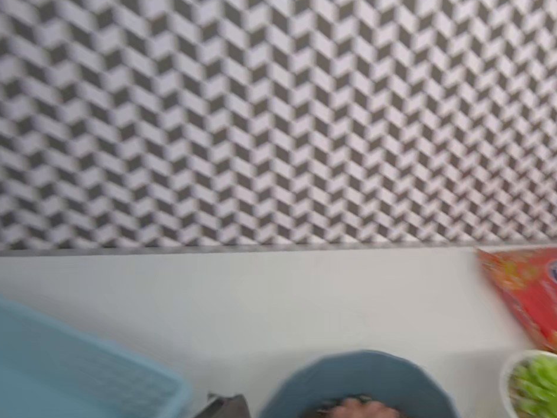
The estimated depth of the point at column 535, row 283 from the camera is 47.1 centimeters.
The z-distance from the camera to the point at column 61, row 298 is 57.1 centimeters.
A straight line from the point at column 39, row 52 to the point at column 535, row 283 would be 64.3 centimeters long.
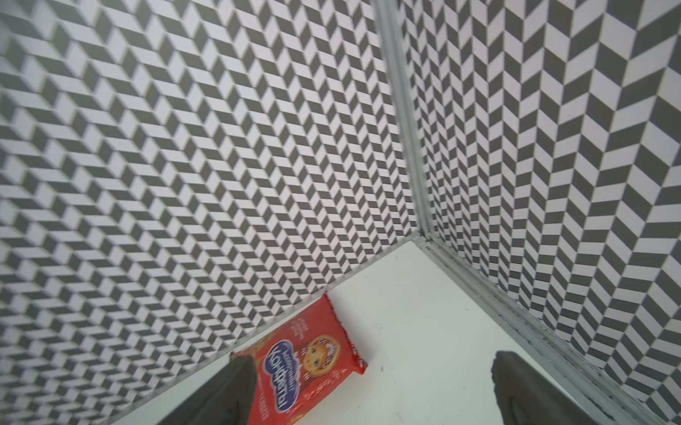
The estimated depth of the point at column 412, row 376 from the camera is 40.9 centimeters.
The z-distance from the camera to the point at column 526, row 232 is 37.7 centimeters.
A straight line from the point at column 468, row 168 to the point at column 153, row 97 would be 50.9 centimeters long.
